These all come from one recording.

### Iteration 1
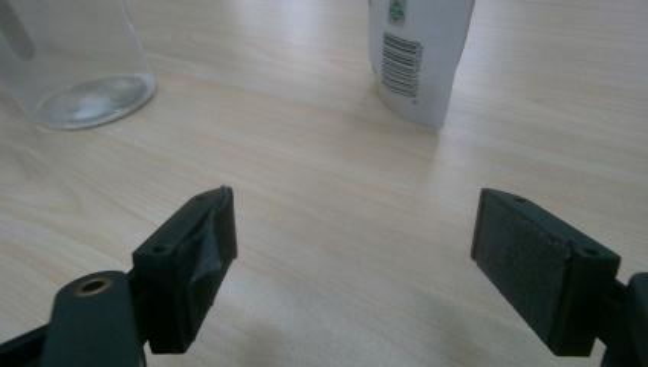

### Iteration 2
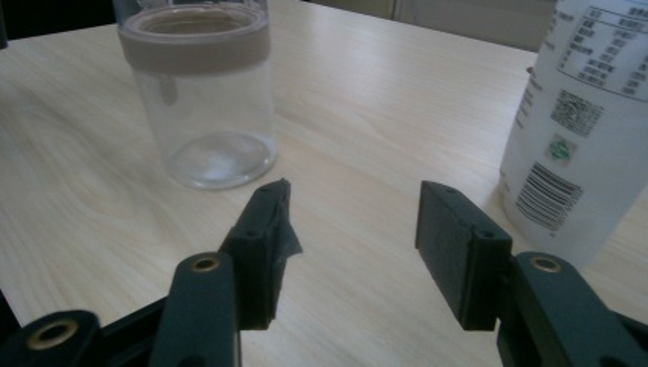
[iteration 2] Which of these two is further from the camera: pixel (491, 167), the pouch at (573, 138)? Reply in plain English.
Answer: Given pixel (491, 167) and the pouch at (573, 138), the farther one from the lens is pixel (491, 167).

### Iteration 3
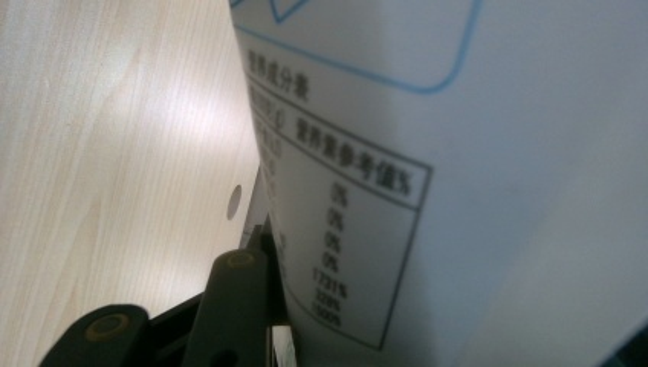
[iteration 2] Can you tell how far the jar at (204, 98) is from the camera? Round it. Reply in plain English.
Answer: The jar at (204, 98) is at a depth of 7 in.
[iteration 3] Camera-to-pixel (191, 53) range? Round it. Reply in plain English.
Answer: Relative to the camera, pixel (191, 53) sits at a depth of 10 in.
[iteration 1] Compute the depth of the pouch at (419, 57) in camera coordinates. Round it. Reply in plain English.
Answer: The distance from the camera to the pouch at (419, 57) is 7 in.
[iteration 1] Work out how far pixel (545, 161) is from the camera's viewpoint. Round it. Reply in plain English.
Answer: The camera depth at pixel (545, 161) is 7 in.
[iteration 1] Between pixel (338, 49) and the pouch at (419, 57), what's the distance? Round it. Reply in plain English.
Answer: The straight-line distance between pixel (338, 49) and the pouch at (419, 57) is 5 in.
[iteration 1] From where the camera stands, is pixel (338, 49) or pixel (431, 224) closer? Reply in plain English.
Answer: Of the two, pixel (338, 49) and pixel (431, 224), the one nearest the camera is pixel (431, 224).
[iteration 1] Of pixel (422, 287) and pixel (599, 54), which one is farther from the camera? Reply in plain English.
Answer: Of pixel (599, 54) and pixel (422, 287), the camera is farther from pixel (599, 54).
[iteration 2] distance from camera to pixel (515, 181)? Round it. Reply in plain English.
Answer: The depth of pixel (515, 181) is 7 in.
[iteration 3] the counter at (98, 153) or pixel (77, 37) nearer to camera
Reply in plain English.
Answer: Checking the counter at (98, 153) against pixel (77, 37), the one with less depth is pixel (77, 37).
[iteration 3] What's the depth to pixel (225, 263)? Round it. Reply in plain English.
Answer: The estimated depth of pixel (225, 263) from the camera is 3 in.
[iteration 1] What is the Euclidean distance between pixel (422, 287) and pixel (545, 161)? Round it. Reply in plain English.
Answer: The 3D distance between pixel (422, 287) and pixel (545, 161) comes to 4 in.
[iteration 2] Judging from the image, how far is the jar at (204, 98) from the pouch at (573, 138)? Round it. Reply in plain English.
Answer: The distance separating the jar at (204, 98) and the pouch at (573, 138) is roughly 7 in.
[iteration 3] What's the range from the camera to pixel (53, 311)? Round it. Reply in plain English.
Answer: Pixel (53, 311) has a depth from the camera of 7 in.
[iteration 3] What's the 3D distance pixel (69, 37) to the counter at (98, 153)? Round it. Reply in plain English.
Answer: In the real scene, pixel (69, 37) and the counter at (98, 153) are separated by 2 in, point to point.
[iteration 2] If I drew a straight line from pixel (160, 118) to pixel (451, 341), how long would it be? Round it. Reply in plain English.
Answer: In the real scene, pixel (160, 118) and pixel (451, 341) are separated by 7 in, point to point.
